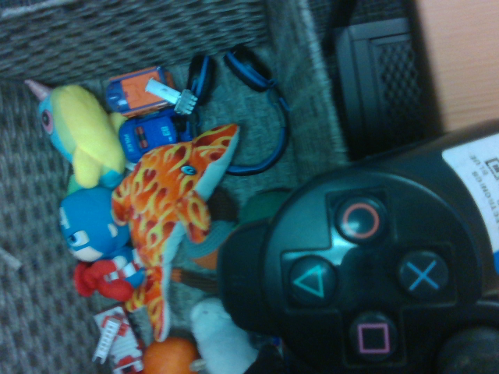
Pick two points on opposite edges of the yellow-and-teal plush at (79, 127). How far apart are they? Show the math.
Real size ≈ 7.6 cm
Opposite edges: (53, 144), (104, 112)
Apparent size = sqrt((104 - 53)^2 + (144 - 112)^2) = 60 px
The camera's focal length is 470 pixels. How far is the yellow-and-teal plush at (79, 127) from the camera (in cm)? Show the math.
Distance = focal length * real size / apparent size = 470 * 7.6 / 60 = 59.5 cm
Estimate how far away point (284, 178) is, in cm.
62.2
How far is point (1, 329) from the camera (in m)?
0.506
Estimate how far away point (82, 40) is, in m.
0.508
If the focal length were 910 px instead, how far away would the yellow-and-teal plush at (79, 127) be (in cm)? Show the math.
Distance = focal length * real size / apparent size = 910 * 7.6 / 60 = 115.3 cm
